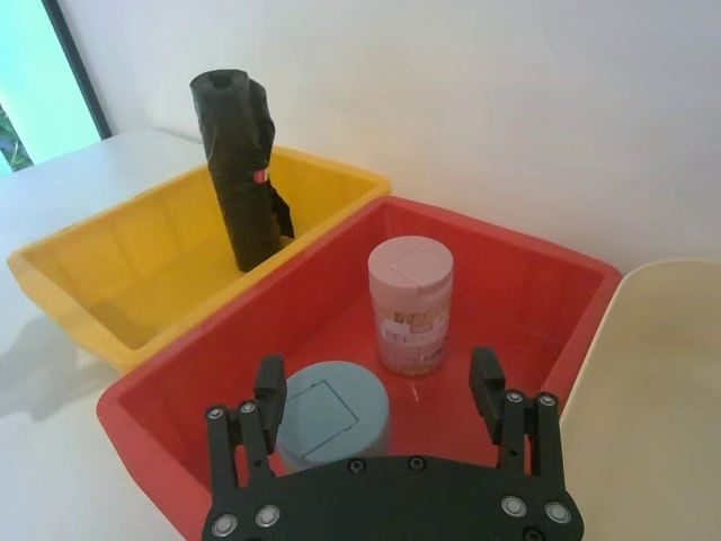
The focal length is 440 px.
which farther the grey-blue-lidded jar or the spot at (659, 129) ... spot at (659, 129)
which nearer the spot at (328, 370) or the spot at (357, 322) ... spot at (328, 370)
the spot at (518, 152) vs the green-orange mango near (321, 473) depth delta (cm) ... no green-orange mango in this image
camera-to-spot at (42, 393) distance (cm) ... 30.5
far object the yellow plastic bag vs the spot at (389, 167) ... not in this picture
